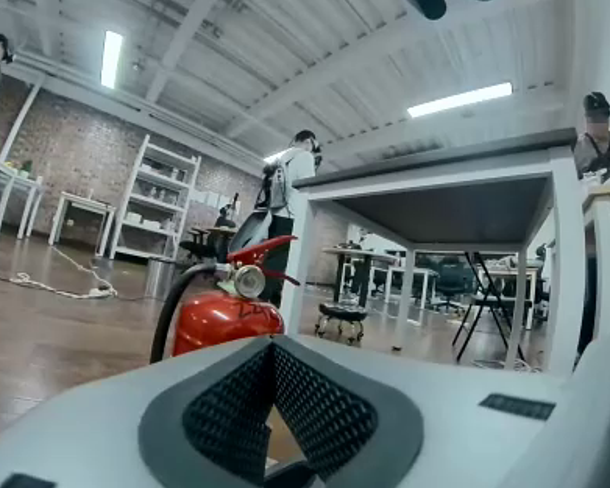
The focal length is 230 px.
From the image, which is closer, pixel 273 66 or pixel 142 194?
pixel 273 66

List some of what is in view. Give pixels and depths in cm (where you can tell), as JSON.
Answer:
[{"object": "extinguisher", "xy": [223, 311], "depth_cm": 23.8}, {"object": "white table", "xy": [446, 187]}]

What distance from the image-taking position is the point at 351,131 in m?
4.109

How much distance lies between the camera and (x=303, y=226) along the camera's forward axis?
30.26 inches

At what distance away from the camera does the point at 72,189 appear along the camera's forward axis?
2.595 metres

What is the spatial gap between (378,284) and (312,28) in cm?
565.0

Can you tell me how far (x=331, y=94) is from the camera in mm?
3154

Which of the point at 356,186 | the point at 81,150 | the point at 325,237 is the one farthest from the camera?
the point at 325,237

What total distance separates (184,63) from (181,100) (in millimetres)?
997

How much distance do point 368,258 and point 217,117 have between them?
3767 millimetres

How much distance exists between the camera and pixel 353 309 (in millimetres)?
1663

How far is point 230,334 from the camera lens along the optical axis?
22.8cm

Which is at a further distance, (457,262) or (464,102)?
(457,262)

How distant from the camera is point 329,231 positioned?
666.6cm

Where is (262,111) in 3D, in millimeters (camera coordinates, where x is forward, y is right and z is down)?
(3325, -637, -2106)

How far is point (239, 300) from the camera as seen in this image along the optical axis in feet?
0.852

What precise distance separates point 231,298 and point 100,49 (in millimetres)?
4476

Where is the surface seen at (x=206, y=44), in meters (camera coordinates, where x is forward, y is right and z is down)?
(2.241, -1.224, -2.594)
